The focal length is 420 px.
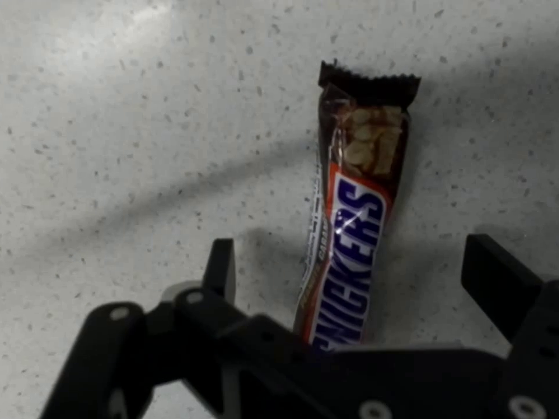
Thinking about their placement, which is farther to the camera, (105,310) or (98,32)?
(98,32)

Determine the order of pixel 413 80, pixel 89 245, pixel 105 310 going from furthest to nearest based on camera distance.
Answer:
1. pixel 89 245
2. pixel 413 80
3. pixel 105 310

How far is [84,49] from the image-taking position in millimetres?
160

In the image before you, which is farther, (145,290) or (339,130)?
(145,290)

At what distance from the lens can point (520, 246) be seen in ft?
0.569

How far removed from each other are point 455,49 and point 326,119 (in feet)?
0.178

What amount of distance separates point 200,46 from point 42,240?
0.356ft

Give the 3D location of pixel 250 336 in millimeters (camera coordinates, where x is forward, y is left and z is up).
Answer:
(91, 6, -27)

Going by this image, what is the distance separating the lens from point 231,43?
0.156 metres

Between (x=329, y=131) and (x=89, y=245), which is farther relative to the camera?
(x=89, y=245)

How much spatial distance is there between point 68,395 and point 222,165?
0.106m

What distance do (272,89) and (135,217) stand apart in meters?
0.078

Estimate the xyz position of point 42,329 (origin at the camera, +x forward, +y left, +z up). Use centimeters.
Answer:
(19.8, 11.1, -5.7)

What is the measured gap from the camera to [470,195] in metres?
0.168

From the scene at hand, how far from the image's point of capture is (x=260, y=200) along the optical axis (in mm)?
174

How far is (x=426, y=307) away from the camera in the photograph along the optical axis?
184mm

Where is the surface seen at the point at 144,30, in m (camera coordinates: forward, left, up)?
(0.157, 0.050, 0.067)

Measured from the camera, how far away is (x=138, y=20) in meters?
0.156

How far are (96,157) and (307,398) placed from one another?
0.450 feet

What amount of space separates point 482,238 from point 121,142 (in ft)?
0.463

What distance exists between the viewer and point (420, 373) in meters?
0.087

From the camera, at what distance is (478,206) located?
0.170 m

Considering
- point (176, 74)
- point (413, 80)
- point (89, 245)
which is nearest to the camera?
point (413, 80)
